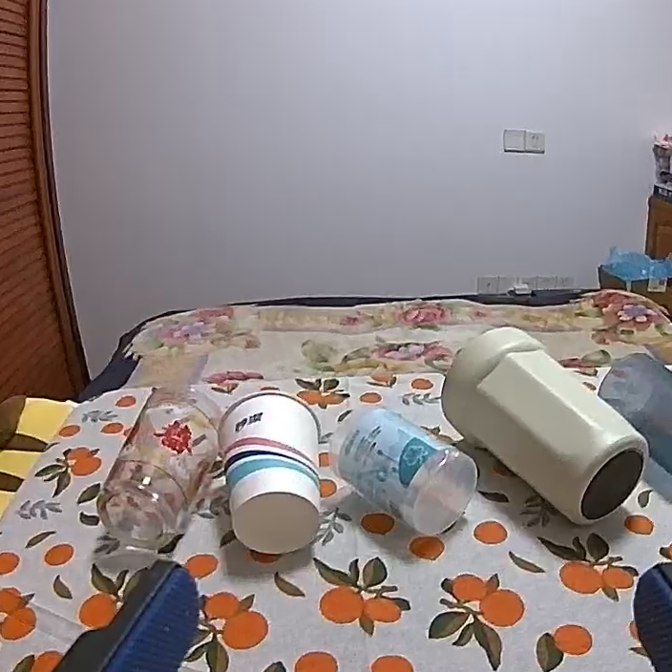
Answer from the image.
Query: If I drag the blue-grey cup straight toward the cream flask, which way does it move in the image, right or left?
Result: left
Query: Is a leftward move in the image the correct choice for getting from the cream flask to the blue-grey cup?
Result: no
